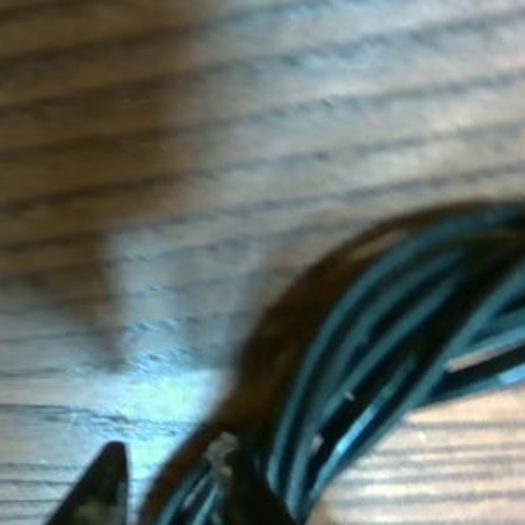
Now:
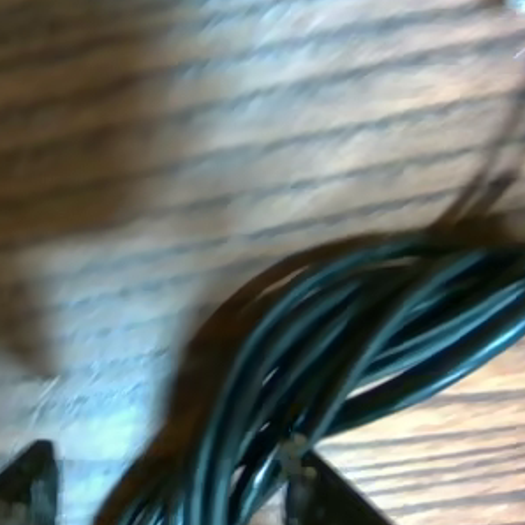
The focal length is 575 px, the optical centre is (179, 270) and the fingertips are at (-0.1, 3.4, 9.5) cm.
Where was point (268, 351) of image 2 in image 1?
[359, 319]
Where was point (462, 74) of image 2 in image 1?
out of view
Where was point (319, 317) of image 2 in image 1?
[418, 286]
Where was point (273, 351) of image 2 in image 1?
[365, 319]
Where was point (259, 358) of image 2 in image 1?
[349, 326]
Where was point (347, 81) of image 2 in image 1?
[473, 32]
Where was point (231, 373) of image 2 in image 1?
[314, 338]
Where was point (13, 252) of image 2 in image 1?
[102, 197]
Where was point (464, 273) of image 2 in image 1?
out of view
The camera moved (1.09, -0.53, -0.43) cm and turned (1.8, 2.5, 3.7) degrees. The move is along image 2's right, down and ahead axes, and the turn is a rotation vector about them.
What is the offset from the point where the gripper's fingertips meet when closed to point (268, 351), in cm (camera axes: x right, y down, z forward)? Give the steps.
Match in image 1: (359, 319)
Lens distortion: small
With the camera's turn undone = (359, 319) rotated by (-1.8, -2.5, -3.7) degrees = (336, 326)
Shift in x = 336 - 268 = 68 px
Pixels from centre = 336 - 179 = 157 px
Depth = (focal length * move right - pixels from centre * move ahead) / shift = (575 * 1.09 - 157 * (-0.43)) / 68 = (626.75 - (-67.51)) / 68 = 694.26 / 68 = 10.2 cm
Right of the camera = (x - centre x) * depth / focal length = (268 - 179) * 10.2 / 575 = 1.6 cm
Down from the camera = (y - centre y) * depth / focal length = (351 - 270) * 10.2 / 575 = 1.4 cm
Offset = (right, down, depth) - fingertips = (1.6, 1.4, 10.2) - (-0.1, 3.4, 9.5) = (1.7, -2.0, 0.7) cm
Is that point where the fingertips would close? maybe
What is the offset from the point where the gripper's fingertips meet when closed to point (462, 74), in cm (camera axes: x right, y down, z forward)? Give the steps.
Match in image 1: out of view, so can't triangulate
Depth ≈ 9.6 cm
Right of the camera = (x - centre x) * depth / focal length = (462 - 179) * 9.6 / 575 = 4.7 cm
Down from the camera = (y - centre y) * depth / focal length = (74 - 270) * 9.6 / 575 = -3.3 cm
Offset = (right, down, depth) - fingertips = (4.7, -3.3, 9.6) - (-0.1, 3.4, 9.5) = (4.8, -6.7, 0.1) cm
Is that point where the fingertips would close? no
